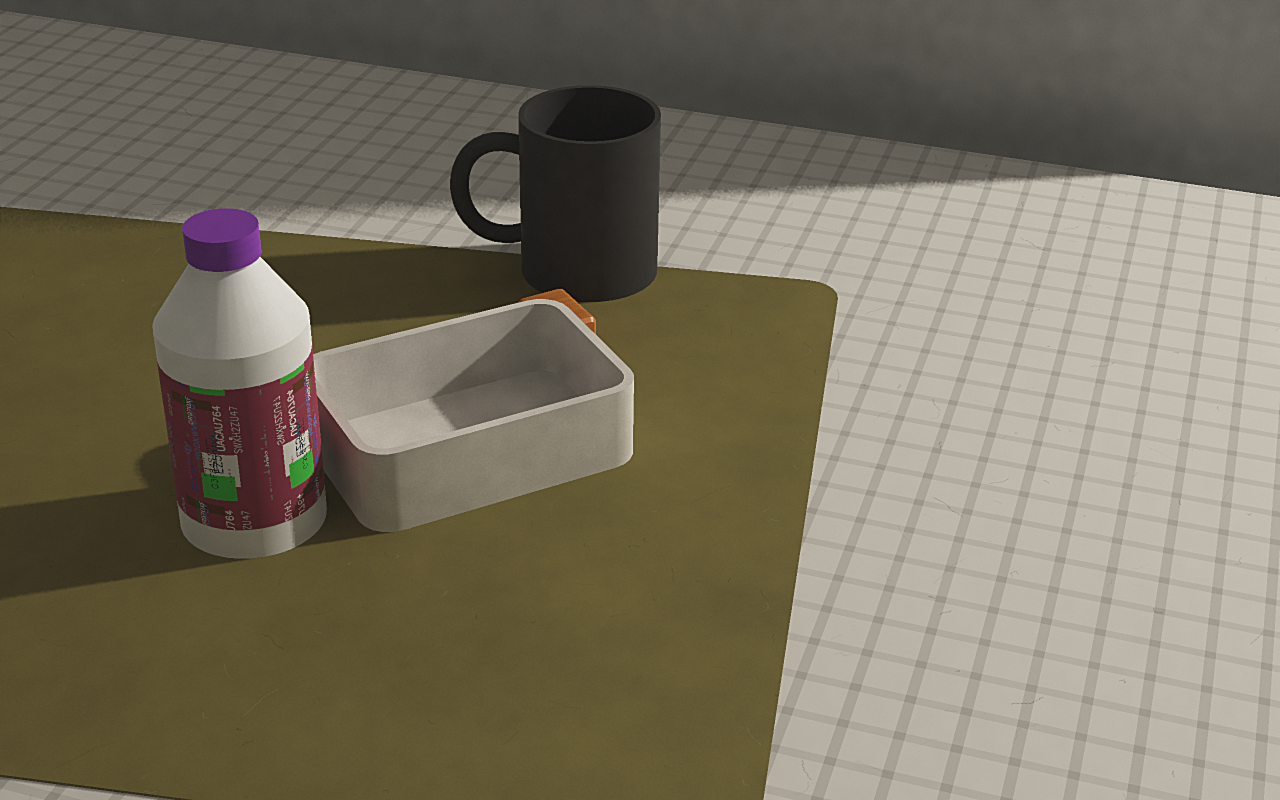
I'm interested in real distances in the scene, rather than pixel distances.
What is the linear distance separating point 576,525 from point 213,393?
16.9cm

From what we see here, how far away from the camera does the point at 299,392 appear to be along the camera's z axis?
2.567ft

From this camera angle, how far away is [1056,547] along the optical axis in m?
0.825

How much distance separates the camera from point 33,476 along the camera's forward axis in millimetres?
856

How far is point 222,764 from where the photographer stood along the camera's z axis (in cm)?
70.2

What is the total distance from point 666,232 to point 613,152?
4.80 inches

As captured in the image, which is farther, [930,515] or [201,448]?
[930,515]

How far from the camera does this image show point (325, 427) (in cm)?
84.2

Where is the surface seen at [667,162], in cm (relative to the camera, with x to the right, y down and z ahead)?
(1.7, -14.4, 114.5)

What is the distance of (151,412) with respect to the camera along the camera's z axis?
90.2cm

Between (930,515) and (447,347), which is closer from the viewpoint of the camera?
(930,515)

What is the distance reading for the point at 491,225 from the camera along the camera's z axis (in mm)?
1010

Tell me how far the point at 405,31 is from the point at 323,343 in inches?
17.08

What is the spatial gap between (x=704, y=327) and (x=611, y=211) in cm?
7.6

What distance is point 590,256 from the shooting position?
983 mm

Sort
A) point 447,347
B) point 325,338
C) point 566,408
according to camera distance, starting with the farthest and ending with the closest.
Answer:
point 325,338
point 447,347
point 566,408

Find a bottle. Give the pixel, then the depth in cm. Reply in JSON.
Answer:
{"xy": [239, 395], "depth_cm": 76.4}

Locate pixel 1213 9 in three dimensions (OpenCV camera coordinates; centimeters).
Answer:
(34.7, -23.6, 114.5)
